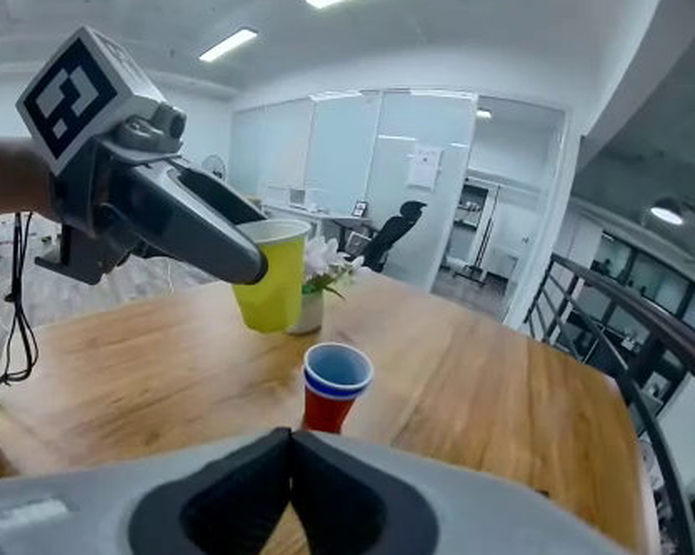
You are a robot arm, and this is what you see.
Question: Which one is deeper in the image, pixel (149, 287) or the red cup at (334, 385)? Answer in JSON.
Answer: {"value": "pixel (149, 287)"}

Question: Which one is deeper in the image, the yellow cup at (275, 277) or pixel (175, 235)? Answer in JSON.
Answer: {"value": "yellow cup at (275, 277)"}

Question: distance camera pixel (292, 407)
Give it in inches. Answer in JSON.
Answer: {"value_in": 11.7}

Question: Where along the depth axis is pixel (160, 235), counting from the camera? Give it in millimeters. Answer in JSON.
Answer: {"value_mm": 111}

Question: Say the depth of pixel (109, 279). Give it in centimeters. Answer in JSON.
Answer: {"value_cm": 182.8}

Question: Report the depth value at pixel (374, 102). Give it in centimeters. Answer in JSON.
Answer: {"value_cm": 305.1}

